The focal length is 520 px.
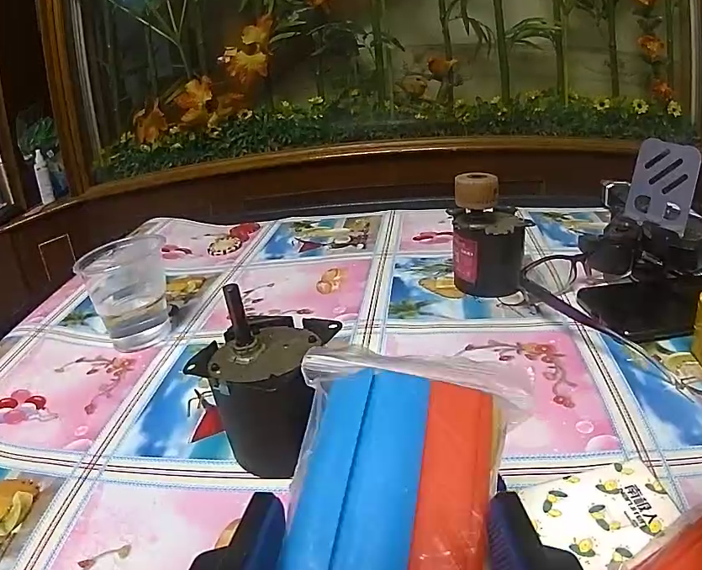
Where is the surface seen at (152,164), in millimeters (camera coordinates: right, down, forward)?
(-562, -357, 1376)

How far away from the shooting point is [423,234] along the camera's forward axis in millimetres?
547

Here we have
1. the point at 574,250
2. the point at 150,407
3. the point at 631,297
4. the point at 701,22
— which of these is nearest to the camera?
the point at 150,407

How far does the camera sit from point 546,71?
1.231 m

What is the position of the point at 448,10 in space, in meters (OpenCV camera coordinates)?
(0.235, -0.722, 1.193)

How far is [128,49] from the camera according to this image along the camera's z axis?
1.294m

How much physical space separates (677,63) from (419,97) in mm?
741

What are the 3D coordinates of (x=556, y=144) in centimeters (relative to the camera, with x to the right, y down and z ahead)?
(50.1, -36.7, 119.2)

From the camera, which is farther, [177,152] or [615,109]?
[177,152]

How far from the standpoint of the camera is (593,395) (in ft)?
0.878

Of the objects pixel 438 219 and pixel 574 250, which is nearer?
pixel 574 250

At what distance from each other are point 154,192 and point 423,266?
109.7 centimetres

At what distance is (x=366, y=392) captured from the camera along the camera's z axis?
13.2cm

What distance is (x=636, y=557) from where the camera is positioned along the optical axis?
141mm

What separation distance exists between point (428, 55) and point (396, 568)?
133.8cm

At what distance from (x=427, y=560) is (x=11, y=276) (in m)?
1.623

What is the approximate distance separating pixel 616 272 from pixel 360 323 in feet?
0.761

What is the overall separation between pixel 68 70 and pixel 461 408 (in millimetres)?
1587

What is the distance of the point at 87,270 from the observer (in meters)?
0.356

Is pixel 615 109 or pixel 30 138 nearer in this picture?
pixel 615 109

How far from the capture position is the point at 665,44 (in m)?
1.130

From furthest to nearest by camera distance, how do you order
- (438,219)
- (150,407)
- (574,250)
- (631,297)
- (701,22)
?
(701,22) → (438,219) → (574,250) → (631,297) → (150,407)

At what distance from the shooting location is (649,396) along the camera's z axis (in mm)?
260
